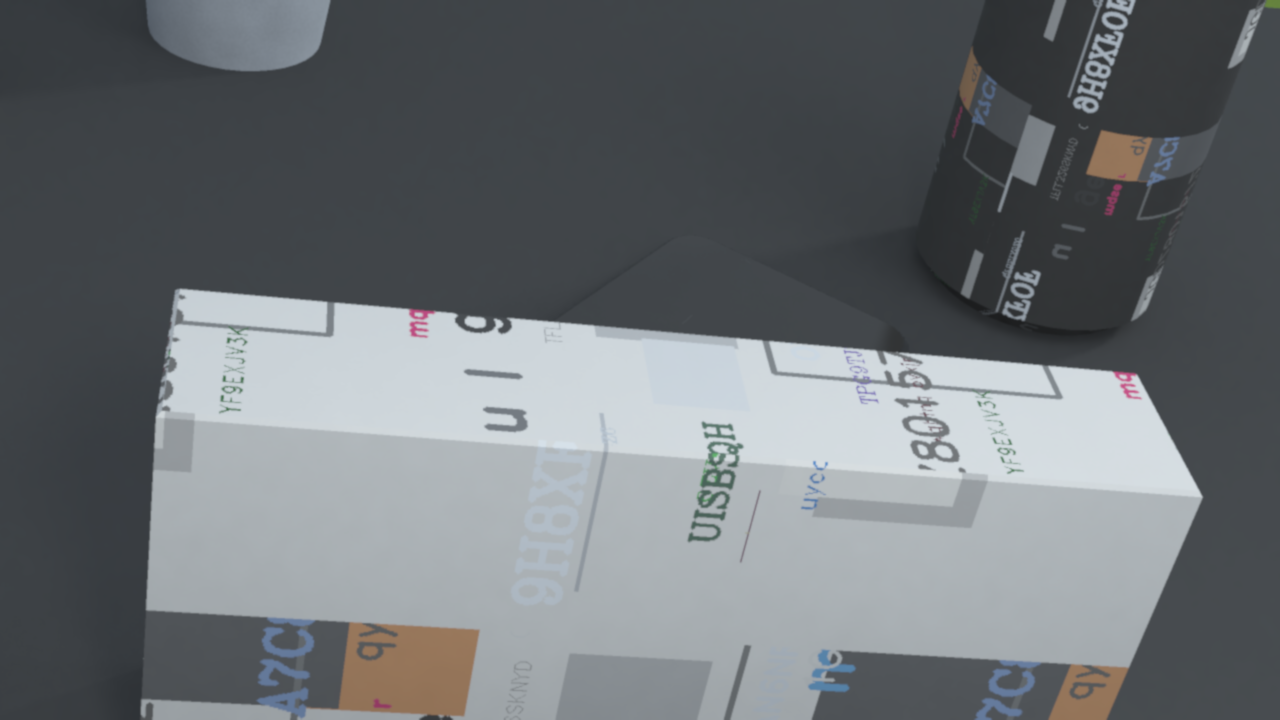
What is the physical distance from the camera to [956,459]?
344mm

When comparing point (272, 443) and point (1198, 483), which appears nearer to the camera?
point (272, 443)

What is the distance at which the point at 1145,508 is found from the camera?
1.147ft

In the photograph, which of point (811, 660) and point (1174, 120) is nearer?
point (811, 660)

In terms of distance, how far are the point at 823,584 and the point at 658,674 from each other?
0.035 meters

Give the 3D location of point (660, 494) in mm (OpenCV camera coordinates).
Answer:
(4, 23, 336)

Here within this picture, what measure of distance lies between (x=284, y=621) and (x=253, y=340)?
0.050m

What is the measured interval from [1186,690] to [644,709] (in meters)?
0.147

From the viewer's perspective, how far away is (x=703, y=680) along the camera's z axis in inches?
14.27

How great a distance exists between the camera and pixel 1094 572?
357 millimetres

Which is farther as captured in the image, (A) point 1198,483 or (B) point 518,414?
(A) point 1198,483

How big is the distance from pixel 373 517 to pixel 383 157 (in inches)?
10.39

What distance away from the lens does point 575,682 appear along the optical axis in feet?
1.179

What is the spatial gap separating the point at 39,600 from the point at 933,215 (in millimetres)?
280

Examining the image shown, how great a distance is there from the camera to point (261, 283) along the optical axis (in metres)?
0.514

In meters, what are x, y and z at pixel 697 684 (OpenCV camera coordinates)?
(0.011, 0.060, 0.363)

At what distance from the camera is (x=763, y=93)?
0.660 m

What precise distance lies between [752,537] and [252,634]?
8.9 cm

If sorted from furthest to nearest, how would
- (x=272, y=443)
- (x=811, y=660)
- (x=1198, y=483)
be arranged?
(x=1198, y=483) > (x=811, y=660) > (x=272, y=443)

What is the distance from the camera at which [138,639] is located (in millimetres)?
400

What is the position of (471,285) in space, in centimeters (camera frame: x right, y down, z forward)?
(-4.5, -2.0, 53.1)

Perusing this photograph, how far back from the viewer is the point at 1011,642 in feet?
1.199

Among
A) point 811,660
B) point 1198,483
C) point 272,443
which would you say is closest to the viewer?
point 272,443
